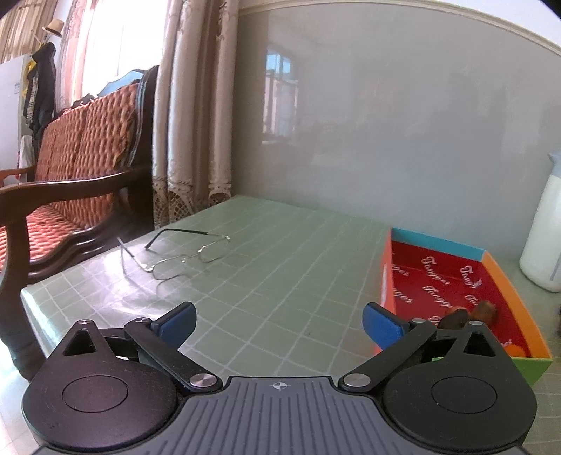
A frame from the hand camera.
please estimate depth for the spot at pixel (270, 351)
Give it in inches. around 8.3 inches
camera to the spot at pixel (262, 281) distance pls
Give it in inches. around 12.1 inches
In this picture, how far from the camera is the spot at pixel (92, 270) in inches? around 11.1 inches
